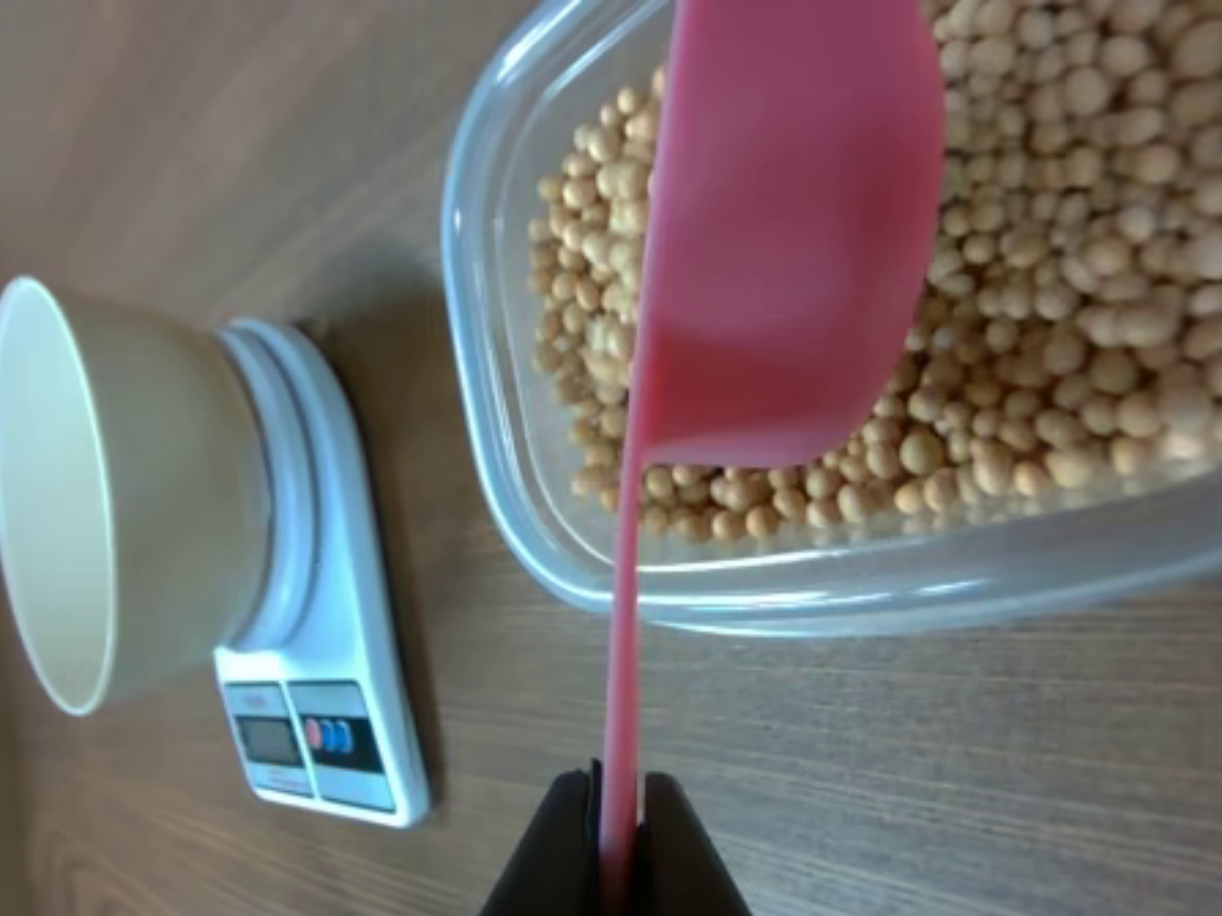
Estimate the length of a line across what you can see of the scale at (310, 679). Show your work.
Physical size ≈ 21.5 cm
Edges: (242, 320), (339, 816)
Size in the image = √((339 − 242)² + (816 − 320)²) = 505 px
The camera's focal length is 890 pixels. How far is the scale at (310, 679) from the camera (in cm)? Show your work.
Depth = focal length × physical size ÷ size in the image = 890 × 21.5 ÷ 505 = 37.9 cm
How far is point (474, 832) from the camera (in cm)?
33.6
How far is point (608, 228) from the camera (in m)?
0.176
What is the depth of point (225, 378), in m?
0.335
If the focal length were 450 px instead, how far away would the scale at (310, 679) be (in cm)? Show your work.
Depth = focal length × physical size ÷ size in the image = 450 × 21.5 ÷ 505 = 19.2 cm
